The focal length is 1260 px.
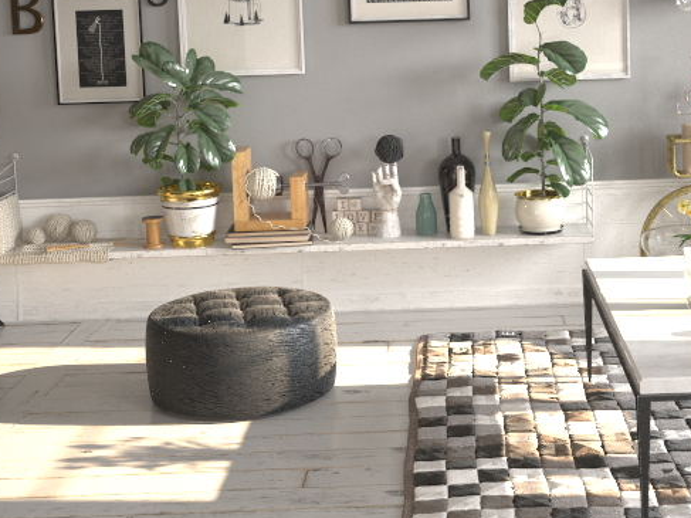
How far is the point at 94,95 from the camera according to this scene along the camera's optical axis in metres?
6.09

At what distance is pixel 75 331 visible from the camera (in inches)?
241

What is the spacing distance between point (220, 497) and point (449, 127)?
8.11 ft

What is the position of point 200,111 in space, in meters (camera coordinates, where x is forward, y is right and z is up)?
(5.71, -0.65, 0.67)

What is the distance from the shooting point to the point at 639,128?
5.92 m

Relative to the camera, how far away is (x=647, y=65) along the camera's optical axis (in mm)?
5854

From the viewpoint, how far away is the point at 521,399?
4.75m

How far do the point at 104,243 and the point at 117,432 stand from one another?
1469mm

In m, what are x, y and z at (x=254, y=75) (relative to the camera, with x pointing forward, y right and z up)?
(6.02, -0.44, 0.87)

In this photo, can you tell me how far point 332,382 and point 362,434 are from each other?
1.55ft

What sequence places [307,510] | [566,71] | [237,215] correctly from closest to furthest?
[307,510]
[566,71]
[237,215]

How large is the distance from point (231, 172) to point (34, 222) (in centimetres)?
107

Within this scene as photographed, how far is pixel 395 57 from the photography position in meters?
5.95

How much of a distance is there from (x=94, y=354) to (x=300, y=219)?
1.07 m

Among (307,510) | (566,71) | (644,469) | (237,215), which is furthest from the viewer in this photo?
(237,215)

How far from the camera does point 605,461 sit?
4145mm

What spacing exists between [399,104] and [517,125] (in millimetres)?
610

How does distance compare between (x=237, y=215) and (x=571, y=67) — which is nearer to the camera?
(x=571, y=67)

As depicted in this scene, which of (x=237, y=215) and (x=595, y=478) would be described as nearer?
(x=595, y=478)

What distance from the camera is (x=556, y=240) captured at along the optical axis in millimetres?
5773

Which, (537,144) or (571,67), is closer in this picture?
(571,67)

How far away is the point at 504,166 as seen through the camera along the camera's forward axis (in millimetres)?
6022

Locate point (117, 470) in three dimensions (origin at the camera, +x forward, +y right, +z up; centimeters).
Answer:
(442, -75, -69)
